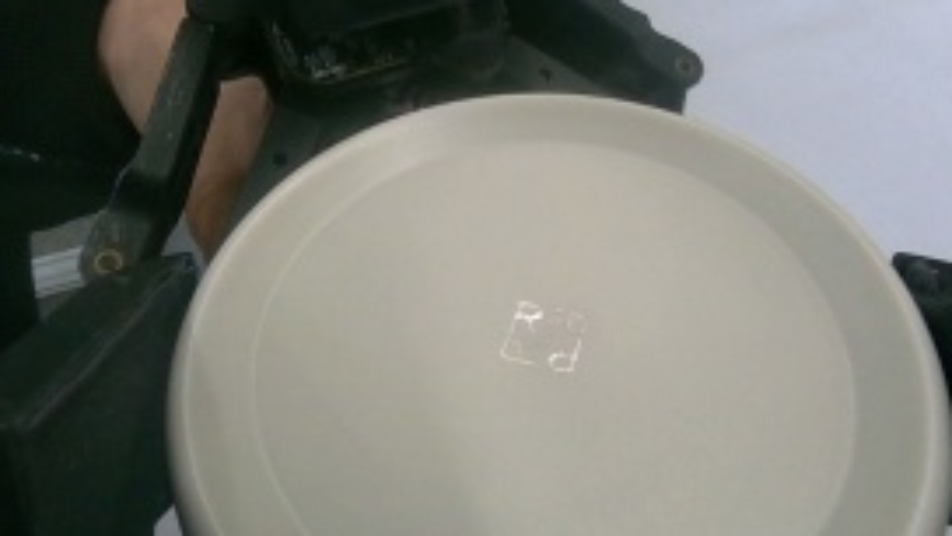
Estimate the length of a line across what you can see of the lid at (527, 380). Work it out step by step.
Actual size ≈ 7.5 cm
Edge pixels: (176, 380), (939, 380)
Size in the image = 939 − 176 = 763 px
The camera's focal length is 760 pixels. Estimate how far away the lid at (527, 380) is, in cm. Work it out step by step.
Depth = focal length × actual size / size in the image = 760 × 7.5 / 763 = 7.5 cm
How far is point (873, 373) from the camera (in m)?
0.076
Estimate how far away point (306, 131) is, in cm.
15.2
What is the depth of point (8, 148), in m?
0.243
